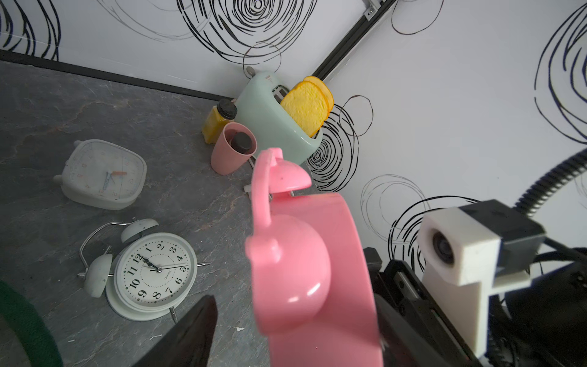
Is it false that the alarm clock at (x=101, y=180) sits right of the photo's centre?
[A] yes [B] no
[A] yes
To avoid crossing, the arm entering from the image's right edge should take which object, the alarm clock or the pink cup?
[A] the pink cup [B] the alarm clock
[A] the pink cup
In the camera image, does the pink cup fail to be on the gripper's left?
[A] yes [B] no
[B] no
